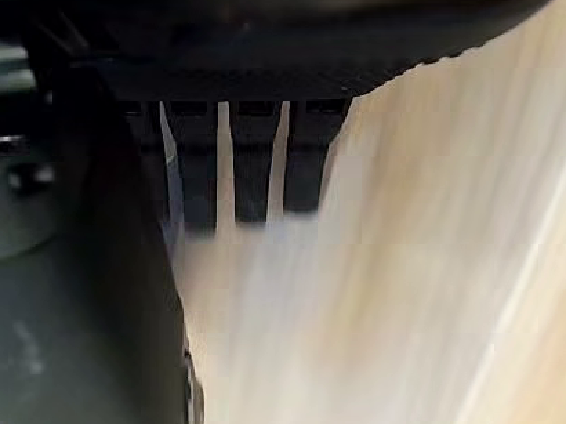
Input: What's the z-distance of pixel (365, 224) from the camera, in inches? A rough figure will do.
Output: 5 in.
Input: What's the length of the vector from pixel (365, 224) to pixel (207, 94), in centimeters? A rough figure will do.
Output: 7 cm.
